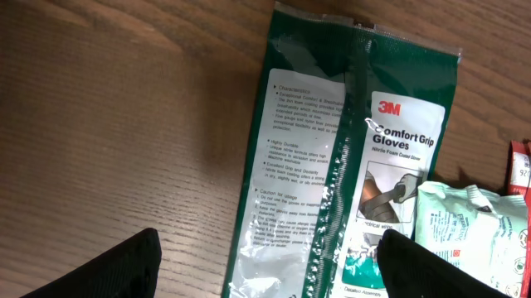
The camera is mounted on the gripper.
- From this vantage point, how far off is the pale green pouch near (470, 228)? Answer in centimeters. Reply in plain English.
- From the look of it, the pale green pouch near (470, 228) is 18.1 cm from the camera.
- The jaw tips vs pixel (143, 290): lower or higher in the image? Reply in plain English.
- The jaw tips are higher in the image.
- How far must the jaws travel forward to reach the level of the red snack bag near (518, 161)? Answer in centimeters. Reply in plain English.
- The red snack bag near (518, 161) lies ahead of the gripper tips, along the gripper axis, by 10.6 cm.
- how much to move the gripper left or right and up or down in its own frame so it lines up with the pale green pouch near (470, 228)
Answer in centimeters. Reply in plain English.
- To line the gripper up with the pale green pouch near (470, 228) in its own frame, it should move 13.9 cm right and 5.6 cm down.
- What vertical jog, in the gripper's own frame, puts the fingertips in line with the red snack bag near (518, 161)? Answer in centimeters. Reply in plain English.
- The up/down offset of the red snack bag near (518, 161) from the tool axis, in the gripper's own frame, is 2.4 cm down.
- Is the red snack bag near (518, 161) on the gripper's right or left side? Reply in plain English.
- The red snack bag near (518, 161) is positioned to the gripper's right.
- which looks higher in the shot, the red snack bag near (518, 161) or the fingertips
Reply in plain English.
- In the shot, the red snack bag near (518, 161) appears higher than the fingertips.
